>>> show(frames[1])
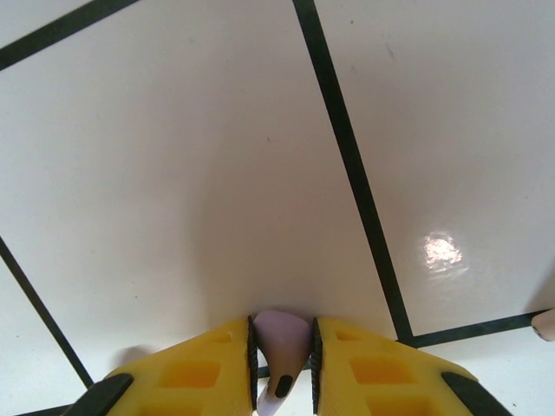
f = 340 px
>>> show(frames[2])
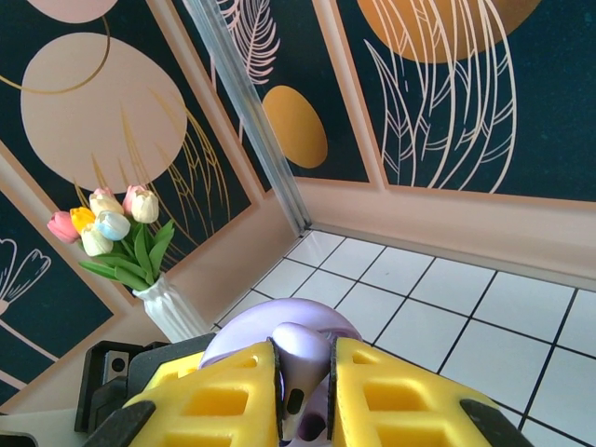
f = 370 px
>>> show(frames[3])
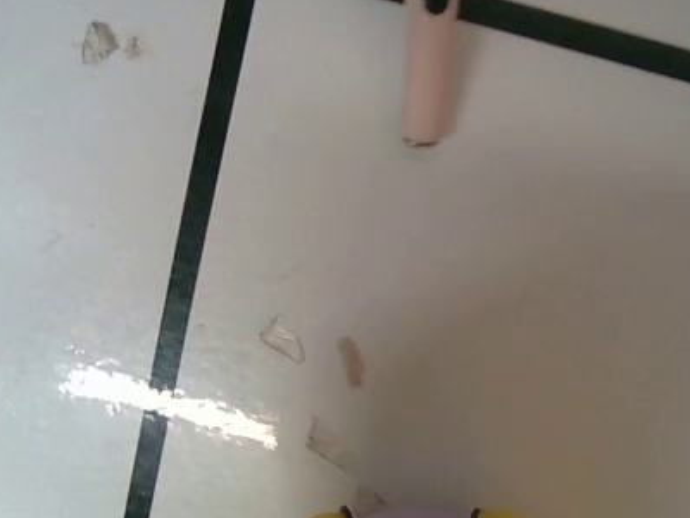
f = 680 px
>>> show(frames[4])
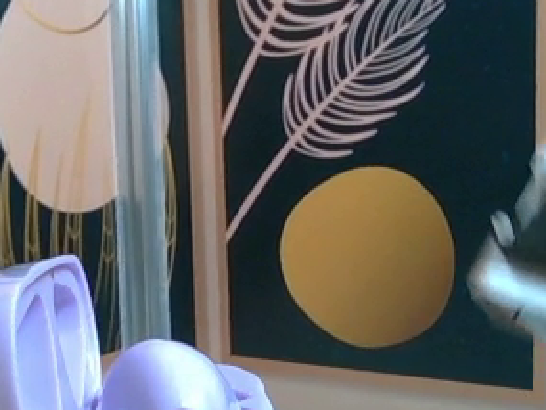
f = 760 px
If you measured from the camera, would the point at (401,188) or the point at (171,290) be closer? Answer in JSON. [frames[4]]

{"result": "point at (401,188)"}

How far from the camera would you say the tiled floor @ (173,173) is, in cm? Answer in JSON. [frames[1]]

{"result_cm": 8.3}

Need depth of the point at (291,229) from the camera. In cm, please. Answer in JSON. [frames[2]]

{"result_cm": 90.0}

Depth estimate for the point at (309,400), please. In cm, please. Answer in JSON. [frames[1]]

{"result_cm": 10.1}

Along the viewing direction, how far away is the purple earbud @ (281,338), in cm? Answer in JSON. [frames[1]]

{"result_cm": 9.0}

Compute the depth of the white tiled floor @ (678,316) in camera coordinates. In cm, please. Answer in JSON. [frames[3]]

{"result_cm": 9.0}

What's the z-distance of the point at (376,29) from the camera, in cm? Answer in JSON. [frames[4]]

{"result_cm": 74.3}

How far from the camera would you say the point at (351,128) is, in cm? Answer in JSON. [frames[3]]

{"result_cm": 9.4}

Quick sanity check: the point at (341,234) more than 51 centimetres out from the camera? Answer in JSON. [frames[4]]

{"result": true}

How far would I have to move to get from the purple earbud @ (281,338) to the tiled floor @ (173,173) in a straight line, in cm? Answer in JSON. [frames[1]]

{"result_cm": 5.0}

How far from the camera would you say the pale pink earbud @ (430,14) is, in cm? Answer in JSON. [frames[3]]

{"result_cm": 7.9}

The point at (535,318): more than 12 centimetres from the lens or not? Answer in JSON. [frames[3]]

{"result": false}

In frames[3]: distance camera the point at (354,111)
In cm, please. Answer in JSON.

{"result_cm": 9.3}

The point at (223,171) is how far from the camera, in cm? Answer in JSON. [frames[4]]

{"result_cm": 82.3}

